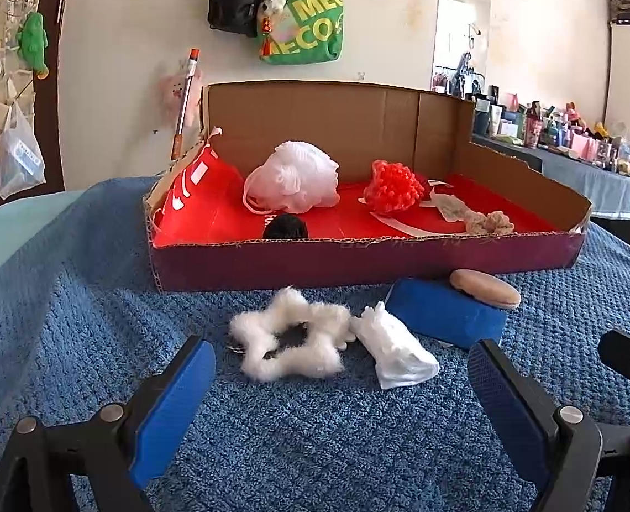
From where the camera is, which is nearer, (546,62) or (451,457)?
(451,457)

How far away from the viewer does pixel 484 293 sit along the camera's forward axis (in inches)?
7.78

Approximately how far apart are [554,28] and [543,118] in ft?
2.037

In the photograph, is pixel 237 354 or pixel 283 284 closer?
pixel 237 354

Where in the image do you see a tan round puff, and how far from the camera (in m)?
(486, 285), 0.203 m

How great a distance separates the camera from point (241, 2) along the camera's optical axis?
0.956 meters

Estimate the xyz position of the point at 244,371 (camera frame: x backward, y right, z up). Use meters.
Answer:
(-0.155, -0.034, -0.055)

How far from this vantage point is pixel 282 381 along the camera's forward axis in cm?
15.6

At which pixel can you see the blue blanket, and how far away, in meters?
(320, 475), 0.110 meters

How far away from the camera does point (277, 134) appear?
418 millimetres

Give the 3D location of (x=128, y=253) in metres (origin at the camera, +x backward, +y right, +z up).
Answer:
(-0.257, -0.157, 0.001)

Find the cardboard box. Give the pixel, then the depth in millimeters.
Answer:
[365,263], 217 millimeters

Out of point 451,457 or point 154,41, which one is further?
point 154,41

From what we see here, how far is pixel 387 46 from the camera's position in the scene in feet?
4.093

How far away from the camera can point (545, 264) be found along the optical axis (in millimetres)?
251

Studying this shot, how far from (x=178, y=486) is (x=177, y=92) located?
1.373m

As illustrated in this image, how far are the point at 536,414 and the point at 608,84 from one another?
2520mm

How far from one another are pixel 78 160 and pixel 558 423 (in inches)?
68.99

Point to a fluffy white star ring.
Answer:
(289, 334)

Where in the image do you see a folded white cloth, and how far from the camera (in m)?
[400, 345], 0.159 m

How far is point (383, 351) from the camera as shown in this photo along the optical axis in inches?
6.26

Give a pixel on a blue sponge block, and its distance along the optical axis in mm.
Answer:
(445, 309), 192 mm

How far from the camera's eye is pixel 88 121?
120.3 cm
